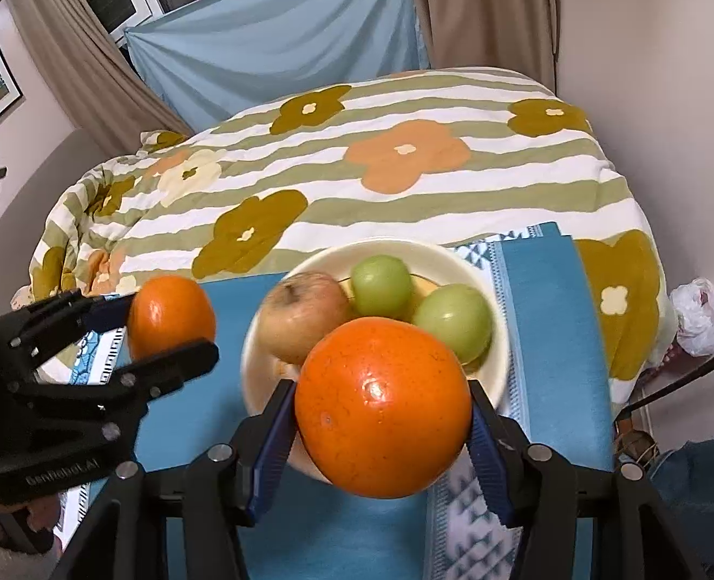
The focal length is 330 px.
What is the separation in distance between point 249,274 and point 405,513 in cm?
51.9

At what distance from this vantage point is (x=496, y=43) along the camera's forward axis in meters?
0.96

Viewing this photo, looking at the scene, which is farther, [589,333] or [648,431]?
[648,431]

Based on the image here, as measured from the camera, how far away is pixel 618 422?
2.254 feet

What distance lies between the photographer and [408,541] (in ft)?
0.57

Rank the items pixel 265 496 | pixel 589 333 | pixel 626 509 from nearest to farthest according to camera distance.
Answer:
pixel 626 509 → pixel 265 496 → pixel 589 333

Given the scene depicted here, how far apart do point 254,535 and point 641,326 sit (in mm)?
563

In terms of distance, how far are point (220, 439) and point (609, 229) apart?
63.1 cm

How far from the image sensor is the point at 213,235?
2.490 ft

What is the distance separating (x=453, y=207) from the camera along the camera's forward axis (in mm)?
593

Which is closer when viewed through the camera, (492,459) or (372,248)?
(492,459)

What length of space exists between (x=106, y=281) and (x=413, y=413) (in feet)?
3.63

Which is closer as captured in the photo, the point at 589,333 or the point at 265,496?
the point at 265,496

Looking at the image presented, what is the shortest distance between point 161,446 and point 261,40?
1518 mm

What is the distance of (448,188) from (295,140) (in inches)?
19.98

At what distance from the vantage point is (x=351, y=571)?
0.17 m

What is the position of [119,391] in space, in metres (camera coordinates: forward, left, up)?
(0.096, 0.090, -0.036)

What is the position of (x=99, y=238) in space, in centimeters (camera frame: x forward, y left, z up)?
(89.8, 90.8, 19.0)

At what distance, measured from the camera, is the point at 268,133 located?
988 millimetres

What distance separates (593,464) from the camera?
15.8 centimetres

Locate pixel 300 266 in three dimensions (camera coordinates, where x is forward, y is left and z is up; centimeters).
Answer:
(29.2, 5.0, 2.1)

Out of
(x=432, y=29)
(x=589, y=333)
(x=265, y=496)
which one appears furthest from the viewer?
(x=432, y=29)

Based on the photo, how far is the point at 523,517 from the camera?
54 millimetres
